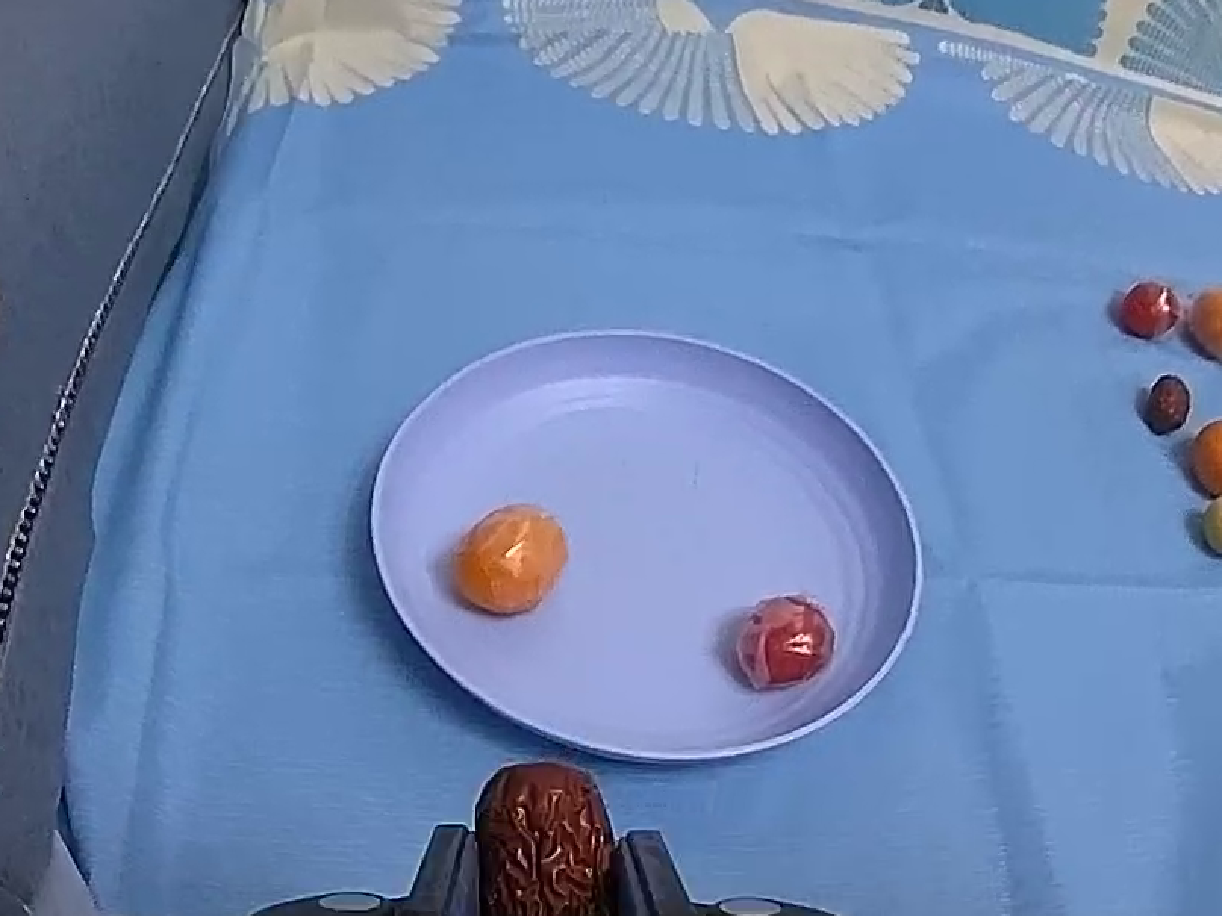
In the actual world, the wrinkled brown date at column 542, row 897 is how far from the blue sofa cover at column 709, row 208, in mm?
493 millimeters
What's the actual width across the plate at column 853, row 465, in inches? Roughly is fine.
8 inches
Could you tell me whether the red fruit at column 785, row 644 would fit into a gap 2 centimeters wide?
No
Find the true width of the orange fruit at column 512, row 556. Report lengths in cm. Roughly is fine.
4 centimeters
